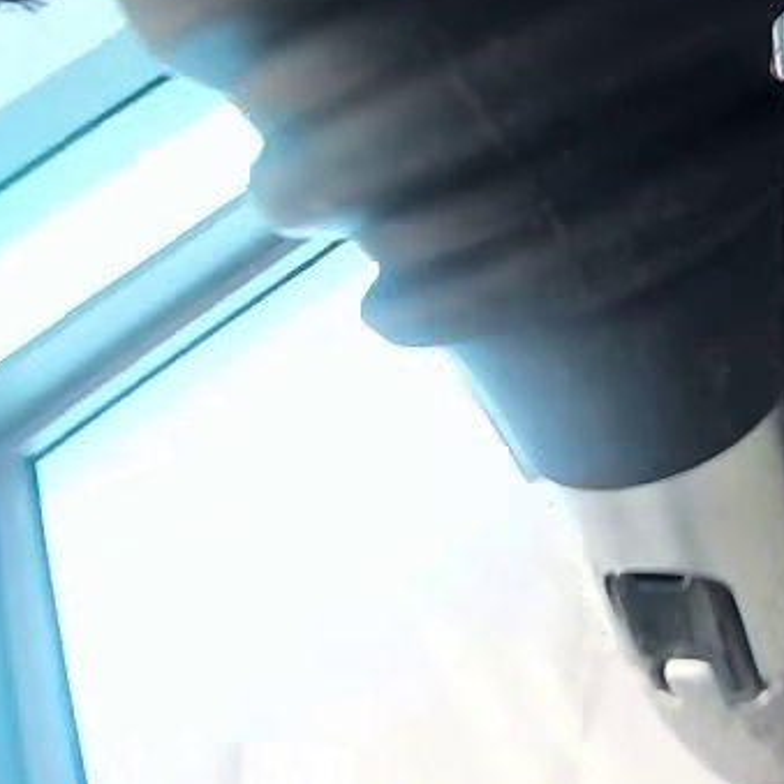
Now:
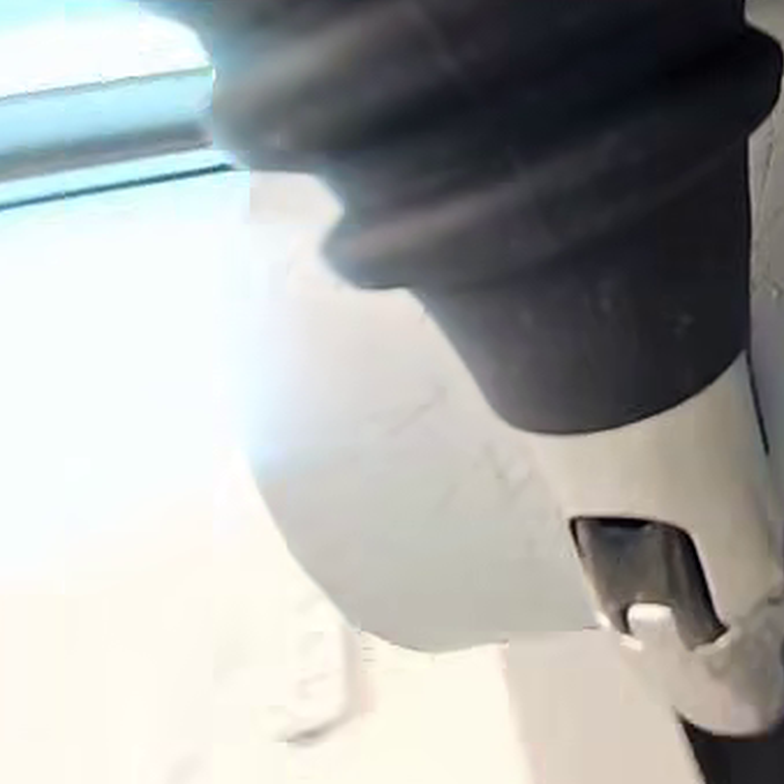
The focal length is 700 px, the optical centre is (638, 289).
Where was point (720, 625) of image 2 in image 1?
moved
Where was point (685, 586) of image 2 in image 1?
moved
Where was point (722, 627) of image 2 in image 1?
moved
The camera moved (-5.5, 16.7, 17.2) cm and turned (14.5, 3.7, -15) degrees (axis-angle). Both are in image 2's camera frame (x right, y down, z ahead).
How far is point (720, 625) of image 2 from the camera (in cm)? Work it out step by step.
Same point in image 1: it moved, so can't triangulate
Depth ≈ 7.7 cm
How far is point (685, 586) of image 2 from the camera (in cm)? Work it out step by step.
Same point in image 1: it moved, so can't triangulate
Depth ≈ 7.5 cm
